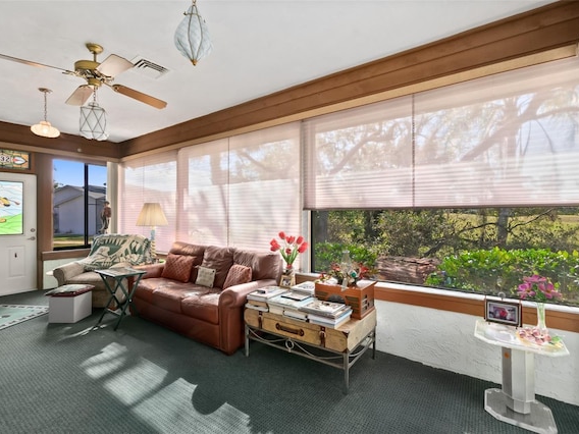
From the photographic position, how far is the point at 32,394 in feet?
7.20

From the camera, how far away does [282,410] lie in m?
2.05

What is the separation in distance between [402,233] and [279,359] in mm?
1743

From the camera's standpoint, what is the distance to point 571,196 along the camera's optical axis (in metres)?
2.13

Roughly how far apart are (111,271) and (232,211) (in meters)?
1.69

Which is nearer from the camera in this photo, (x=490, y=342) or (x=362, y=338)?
(x=490, y=342)

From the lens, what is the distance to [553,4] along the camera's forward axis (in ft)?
6.64

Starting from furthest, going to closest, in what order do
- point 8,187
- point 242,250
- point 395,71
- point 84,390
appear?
point 8,187
point 242,250
point 395,71
point 84,390

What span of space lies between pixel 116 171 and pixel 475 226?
21.3 feet

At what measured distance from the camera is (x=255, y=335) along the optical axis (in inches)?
112

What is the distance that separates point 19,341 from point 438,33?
500 cm

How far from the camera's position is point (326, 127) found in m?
3.33

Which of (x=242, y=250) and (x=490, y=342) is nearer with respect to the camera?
(x=490, y=342)

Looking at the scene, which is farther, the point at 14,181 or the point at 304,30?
the point at 14,181

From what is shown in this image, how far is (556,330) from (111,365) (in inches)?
144

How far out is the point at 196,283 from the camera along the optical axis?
3803 millimetres

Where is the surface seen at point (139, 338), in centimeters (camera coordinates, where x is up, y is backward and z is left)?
(-134, -320, 166)

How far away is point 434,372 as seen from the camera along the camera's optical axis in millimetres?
2522

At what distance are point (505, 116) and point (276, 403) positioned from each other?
2884 mm

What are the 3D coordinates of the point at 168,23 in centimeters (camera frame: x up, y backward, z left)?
(149, -223, 93)

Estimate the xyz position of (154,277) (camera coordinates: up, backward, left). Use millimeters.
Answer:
(-870, -4163, 1941)

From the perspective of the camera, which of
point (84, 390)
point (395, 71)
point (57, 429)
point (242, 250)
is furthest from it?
point (242, 250)

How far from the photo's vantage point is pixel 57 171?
18.4 feet
